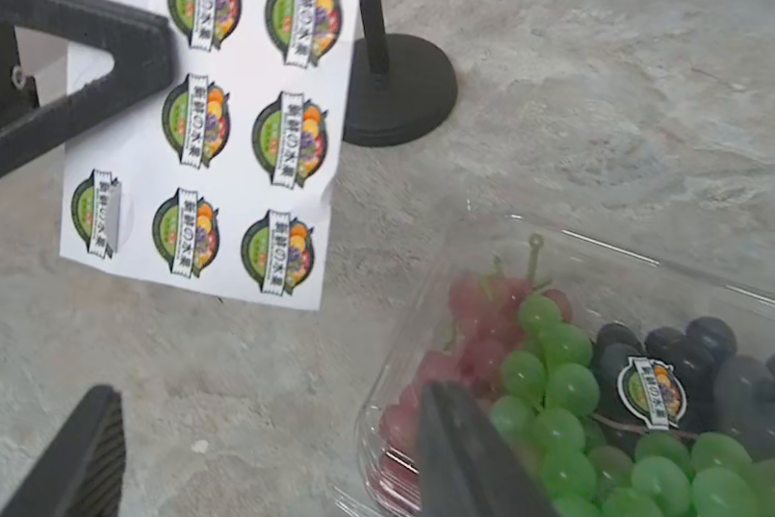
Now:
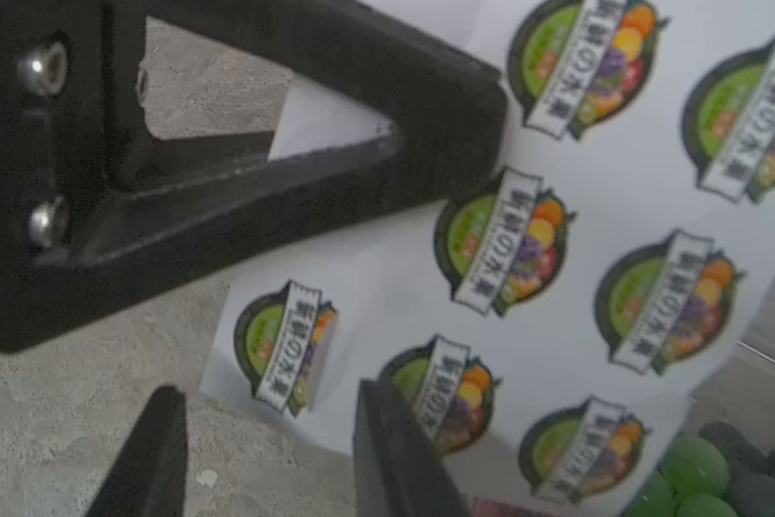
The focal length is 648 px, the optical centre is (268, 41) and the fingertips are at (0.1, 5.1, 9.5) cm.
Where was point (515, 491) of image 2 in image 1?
[251, 290]
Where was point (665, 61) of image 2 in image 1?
out of view
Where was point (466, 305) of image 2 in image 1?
[188, 164]
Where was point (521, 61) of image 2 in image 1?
[176, 9]
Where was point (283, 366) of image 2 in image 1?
[100, 227]
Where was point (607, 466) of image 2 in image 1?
[297, 260]
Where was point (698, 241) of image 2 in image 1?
[295, 96]
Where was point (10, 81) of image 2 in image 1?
out of view
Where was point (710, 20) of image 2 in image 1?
out of view
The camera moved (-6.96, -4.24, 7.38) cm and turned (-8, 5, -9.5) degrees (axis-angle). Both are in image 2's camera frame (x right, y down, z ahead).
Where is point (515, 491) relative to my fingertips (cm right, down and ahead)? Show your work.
Same point in image 1: (251, 290)
Lens distortion: small
Corrected for the turn = (251, 290) rotated by (8, -5, 9.5) degrees = (164, 182)
Shift in x = 164 - 515 = -351 px
Pixels from centre = 164 - 268 = -104 px
Depth = (focal length × move right - pixels from centre × move ahead) / shift = (648 × (-6.96) - (-104) × 7.38) / (-351) = (-4510.08 - (-767.52)) / (-351) = -3742.56 / (-351) = 10.7 cm
Right of the camera ≈ 4.1 cm
Down from the camera ≈ 6.9 cm
From the fingertips = (right, down, depth) - fingertips = (4.1, 6.9, 10.7) - (0.1, 5.1, 9.5) = (4.0, 1.8, 1.2) cm
Between the fingers? no
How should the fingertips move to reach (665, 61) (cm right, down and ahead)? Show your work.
Same point in image 1: out of view, so can't triangulate
Estimated depth ≈ 9.2 cm
Right of the camera = (x - centre x) × depth / focal length = (665 - 268) × 9.2 / 648 = 5.6 cm
Down from the camera = (y - centre y) × depth / focal length = (61 - 41) × 9.2 / 648 = 0.3 cm
From the fingertips = (right, down, depth) - fingertips = (5.6, 0.3, 9.2) - (0.1, 5.1, 9.5) = (5.5, -4.8, -0.3) cm
Between the fingers? no
